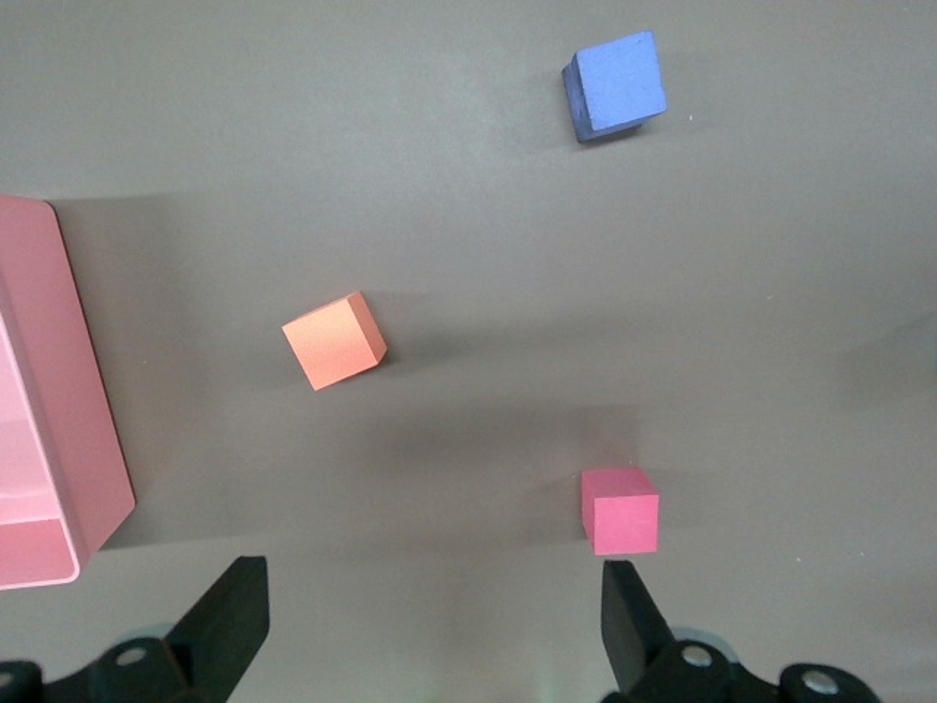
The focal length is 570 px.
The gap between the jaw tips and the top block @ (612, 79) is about 15.3 in.
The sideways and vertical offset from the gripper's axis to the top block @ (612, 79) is 4.5 in to the right and 9.7 in up.
